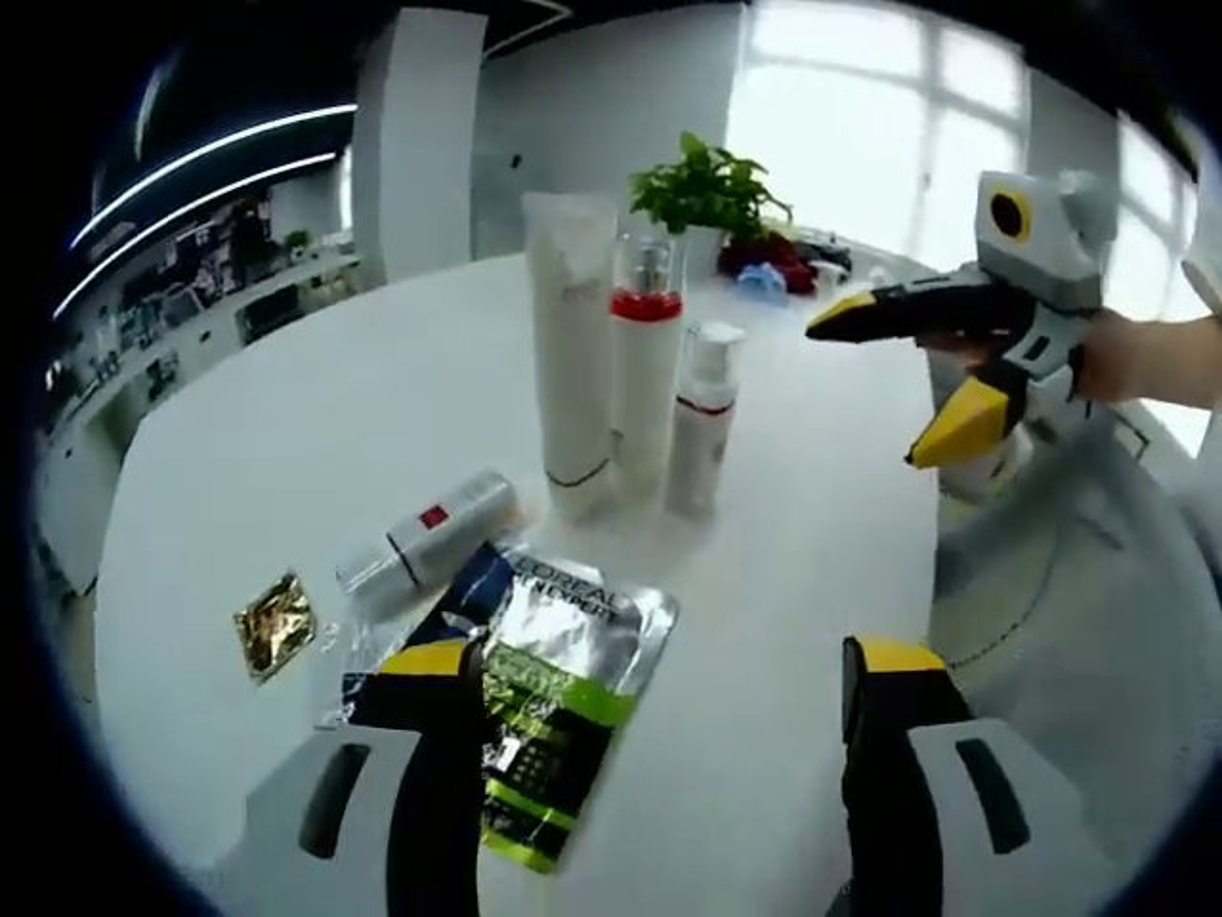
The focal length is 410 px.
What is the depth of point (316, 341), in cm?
50.5
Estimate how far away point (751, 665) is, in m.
0.185
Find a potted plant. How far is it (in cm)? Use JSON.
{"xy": [709, 191], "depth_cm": 74.6}
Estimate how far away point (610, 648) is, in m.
0.184
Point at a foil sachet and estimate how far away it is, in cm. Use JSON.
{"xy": [554, 698], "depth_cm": 15.9}
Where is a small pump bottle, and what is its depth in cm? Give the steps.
Pixel: (701, 421)
Endpoints: (675, 415), (732, 422)
Apparent span = sqrt((732 - 675)**2 + (422 - 415)**2) = 57 px
Real span ~ 3.2 cm
Distance = focal length * real span / apparent span = 410 * 3.2 / 57 = 23.0 cm
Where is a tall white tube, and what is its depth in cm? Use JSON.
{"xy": [571, 354], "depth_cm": 18.5}
